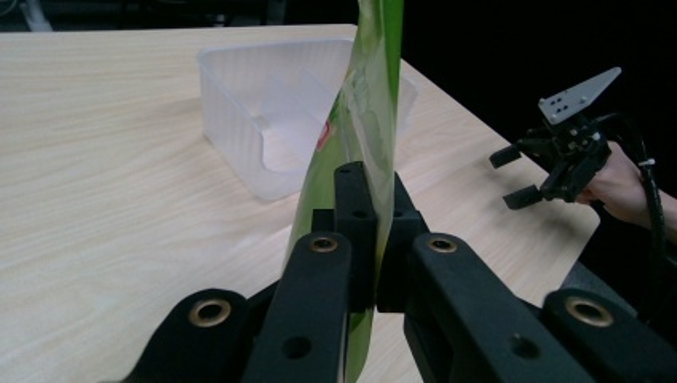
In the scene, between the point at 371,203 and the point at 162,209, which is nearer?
the point at 371,203

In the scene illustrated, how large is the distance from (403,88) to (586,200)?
28.1 cm

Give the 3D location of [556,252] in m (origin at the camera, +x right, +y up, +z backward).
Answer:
(0.284, -0.080, -0.449)

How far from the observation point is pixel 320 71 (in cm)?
45.6

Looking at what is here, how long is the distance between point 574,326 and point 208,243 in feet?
0.948

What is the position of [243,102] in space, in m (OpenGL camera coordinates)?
(-0.112, 0.105, -0.407)

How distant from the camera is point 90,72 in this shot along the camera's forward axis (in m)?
0.397

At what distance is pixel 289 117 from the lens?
1.340ft

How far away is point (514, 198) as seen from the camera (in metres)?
0.424

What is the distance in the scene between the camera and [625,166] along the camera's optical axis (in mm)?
406

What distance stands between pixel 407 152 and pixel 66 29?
5.472ft

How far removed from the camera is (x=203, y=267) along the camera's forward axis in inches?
11.23

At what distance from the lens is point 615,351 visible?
0.168 ft

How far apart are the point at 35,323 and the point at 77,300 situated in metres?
0.024

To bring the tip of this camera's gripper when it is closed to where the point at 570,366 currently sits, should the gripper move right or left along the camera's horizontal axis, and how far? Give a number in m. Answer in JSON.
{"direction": "right", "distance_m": 0.022}

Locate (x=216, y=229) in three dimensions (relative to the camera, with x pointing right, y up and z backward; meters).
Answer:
(-0.111, -0.034, -0.313)

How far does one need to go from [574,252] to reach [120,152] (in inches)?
21.89

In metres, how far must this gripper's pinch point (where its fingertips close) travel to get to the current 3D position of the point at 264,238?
0.228

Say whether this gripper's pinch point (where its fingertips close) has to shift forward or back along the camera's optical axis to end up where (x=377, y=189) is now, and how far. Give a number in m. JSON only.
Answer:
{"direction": "back", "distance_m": 0.023}

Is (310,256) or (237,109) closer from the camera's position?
(310,256)

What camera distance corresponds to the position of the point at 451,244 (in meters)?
0.077

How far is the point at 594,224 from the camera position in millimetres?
526

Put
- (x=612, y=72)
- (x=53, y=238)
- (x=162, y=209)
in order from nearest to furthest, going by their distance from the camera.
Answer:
(x=53, y=238), (x=162, y=209), (x=612, y=72)

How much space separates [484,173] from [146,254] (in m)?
0.454

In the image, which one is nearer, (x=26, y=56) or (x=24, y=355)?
(x=24, y=355)

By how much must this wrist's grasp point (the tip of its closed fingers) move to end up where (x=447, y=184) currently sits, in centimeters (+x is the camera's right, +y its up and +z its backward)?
(13.9, 1.2, -35.9)

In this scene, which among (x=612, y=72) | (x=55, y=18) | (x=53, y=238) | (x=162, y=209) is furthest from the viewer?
(x=55, y=18)
